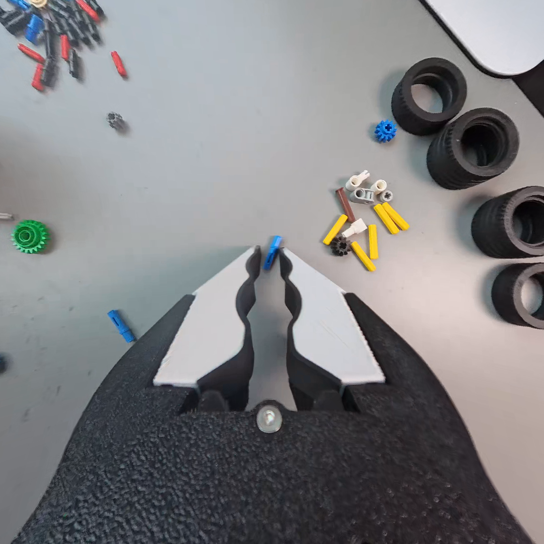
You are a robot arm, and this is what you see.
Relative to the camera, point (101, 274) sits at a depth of 0.154 meters.
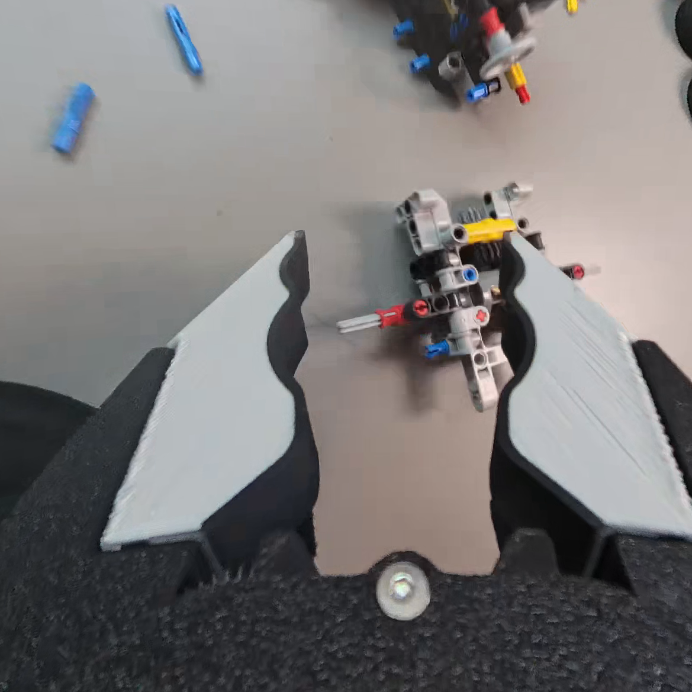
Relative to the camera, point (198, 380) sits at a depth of 0.089 meters.
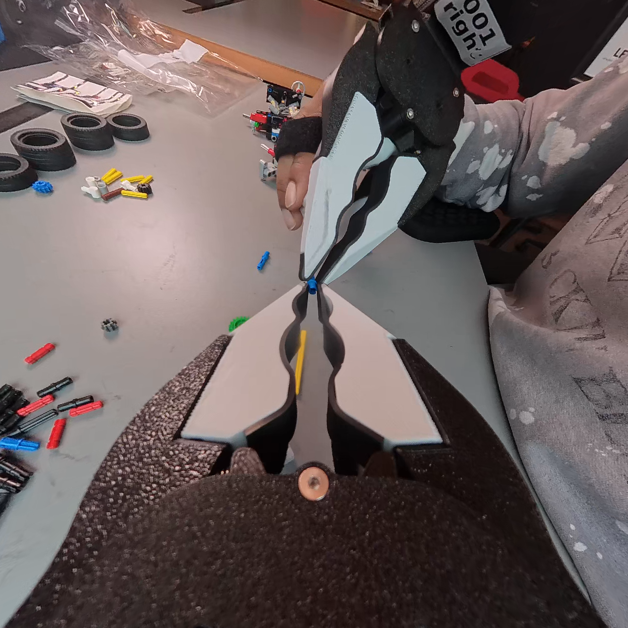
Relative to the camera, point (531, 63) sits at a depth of 0.867 meters.
